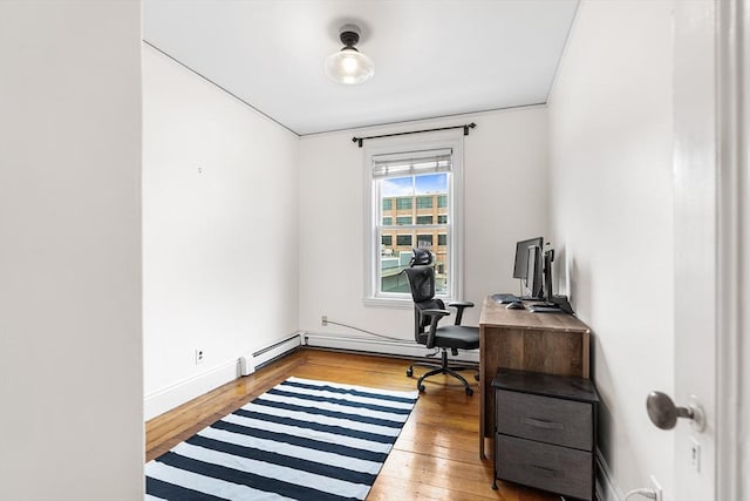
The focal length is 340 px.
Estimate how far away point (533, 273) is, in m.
2.393
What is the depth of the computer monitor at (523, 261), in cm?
293.4
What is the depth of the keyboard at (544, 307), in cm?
226.4
